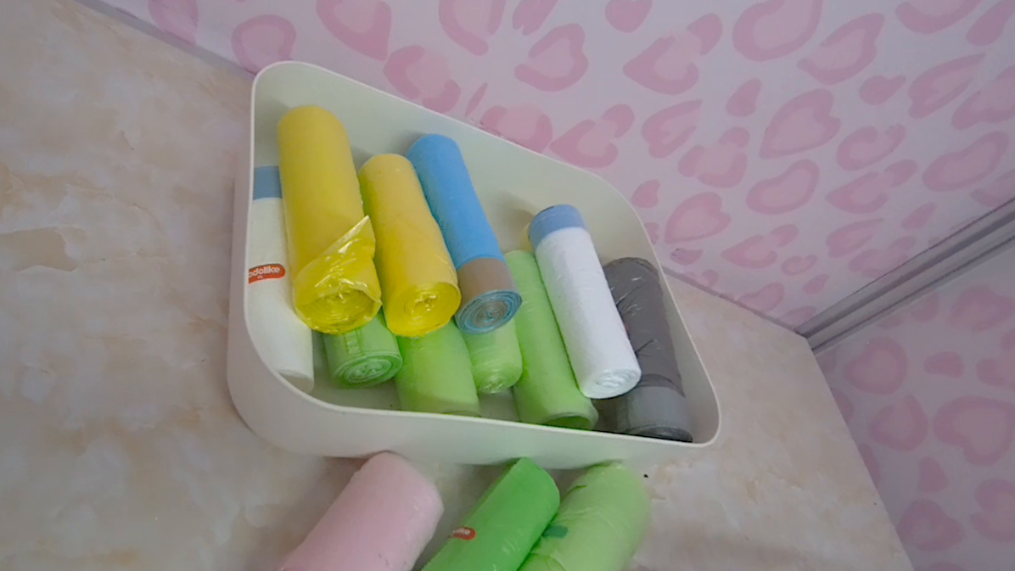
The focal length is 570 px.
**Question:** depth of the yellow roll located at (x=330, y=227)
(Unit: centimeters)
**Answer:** 32.7 cm.

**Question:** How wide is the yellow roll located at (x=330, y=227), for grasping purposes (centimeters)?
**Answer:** 4.7 cm.

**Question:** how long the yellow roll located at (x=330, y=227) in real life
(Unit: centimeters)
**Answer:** 13.8 cm.

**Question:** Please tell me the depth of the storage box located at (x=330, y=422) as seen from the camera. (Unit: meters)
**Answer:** 0.286 m.

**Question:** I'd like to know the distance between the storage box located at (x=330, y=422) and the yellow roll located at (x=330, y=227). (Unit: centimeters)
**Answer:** 10.6 cm.

